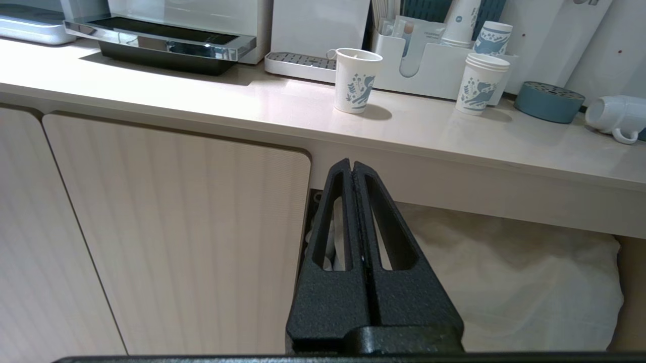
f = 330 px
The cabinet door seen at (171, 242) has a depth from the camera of 60 cm.
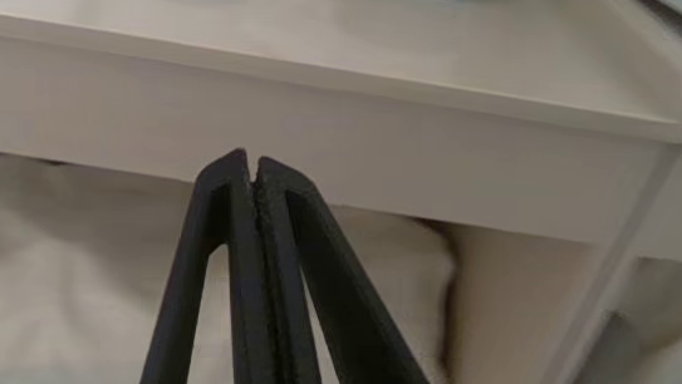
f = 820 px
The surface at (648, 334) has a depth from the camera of 88 cm.
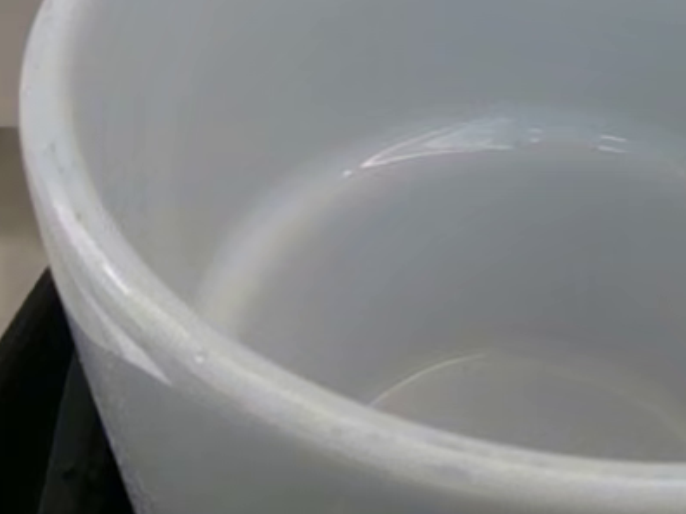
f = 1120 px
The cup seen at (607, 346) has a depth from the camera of 14 cm.
